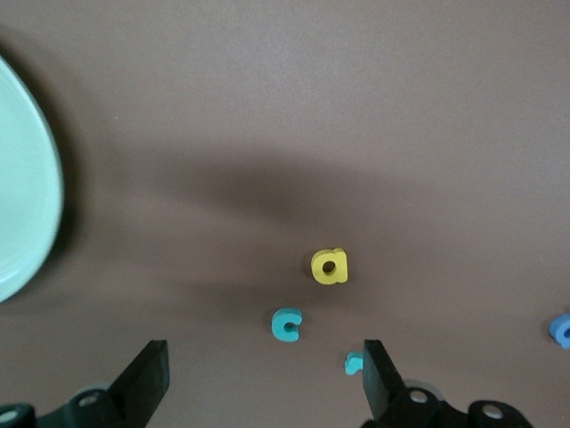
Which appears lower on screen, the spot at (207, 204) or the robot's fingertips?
the robot's fingertips
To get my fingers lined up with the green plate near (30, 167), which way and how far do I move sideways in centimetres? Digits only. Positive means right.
-15.4
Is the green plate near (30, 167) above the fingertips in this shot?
yes
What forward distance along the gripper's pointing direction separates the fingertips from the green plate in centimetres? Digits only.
6.1
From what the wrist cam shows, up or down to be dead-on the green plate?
up
